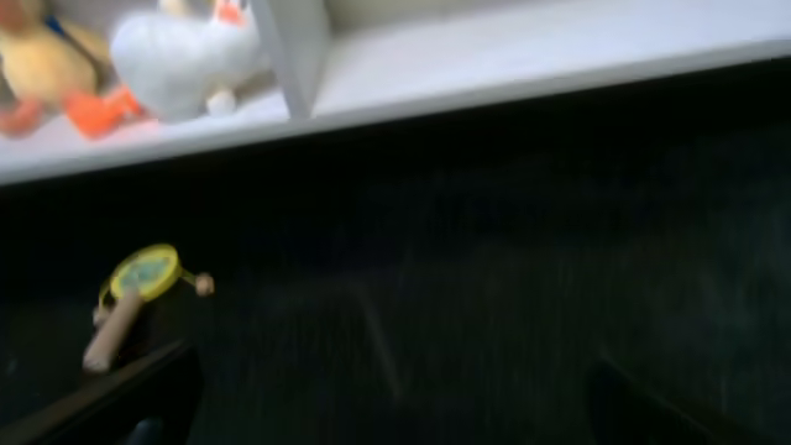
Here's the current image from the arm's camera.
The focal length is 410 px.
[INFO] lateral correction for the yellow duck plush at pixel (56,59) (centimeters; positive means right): -29.7
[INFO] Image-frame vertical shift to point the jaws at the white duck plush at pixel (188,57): up
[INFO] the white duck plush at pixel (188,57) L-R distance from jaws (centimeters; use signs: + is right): -14.6
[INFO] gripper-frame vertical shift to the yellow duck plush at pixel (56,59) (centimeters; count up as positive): 3.6
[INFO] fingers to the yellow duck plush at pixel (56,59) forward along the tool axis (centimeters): 29.5
